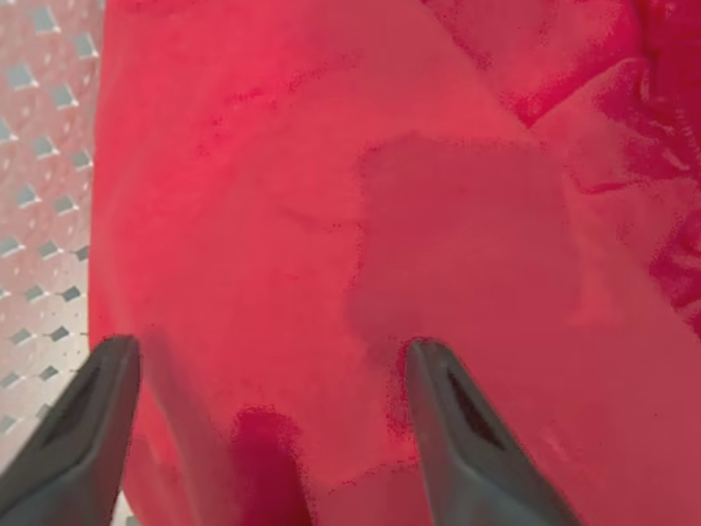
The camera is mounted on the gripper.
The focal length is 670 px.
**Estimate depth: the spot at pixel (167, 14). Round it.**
13 centimeters

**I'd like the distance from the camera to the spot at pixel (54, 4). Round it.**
13 centimeters

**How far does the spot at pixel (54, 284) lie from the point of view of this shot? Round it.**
15 centimeters

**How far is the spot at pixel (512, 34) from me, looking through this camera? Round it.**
17 centimeters

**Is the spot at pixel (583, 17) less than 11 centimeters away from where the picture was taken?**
nope

